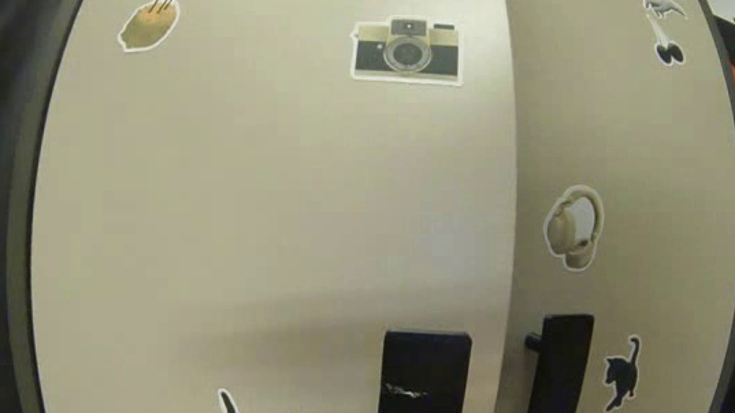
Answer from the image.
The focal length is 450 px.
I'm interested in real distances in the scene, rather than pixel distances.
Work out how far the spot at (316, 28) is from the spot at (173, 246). 11.3 centimetres
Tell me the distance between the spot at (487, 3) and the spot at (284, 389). 19.0 centimetres
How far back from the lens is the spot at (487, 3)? 16.0 centimetres
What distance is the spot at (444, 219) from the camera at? 14.8 centimetres
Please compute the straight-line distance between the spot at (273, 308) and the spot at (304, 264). 2.1 centimetres
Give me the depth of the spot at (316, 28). 16.3 centimetres
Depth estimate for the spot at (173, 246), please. 15.5 centimetres
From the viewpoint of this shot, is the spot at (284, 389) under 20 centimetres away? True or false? True
